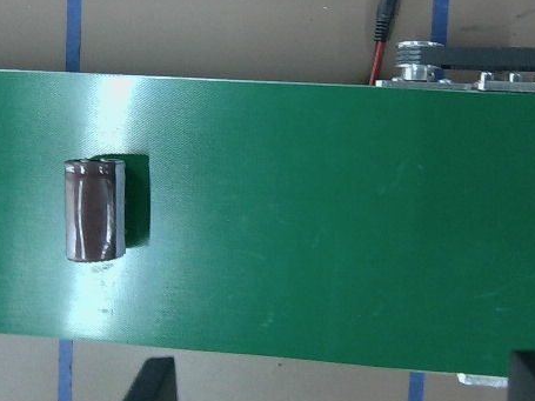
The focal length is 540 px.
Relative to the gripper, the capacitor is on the left.
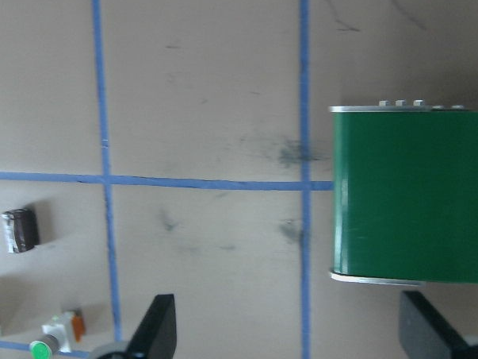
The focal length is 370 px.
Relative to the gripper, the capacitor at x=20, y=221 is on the left.
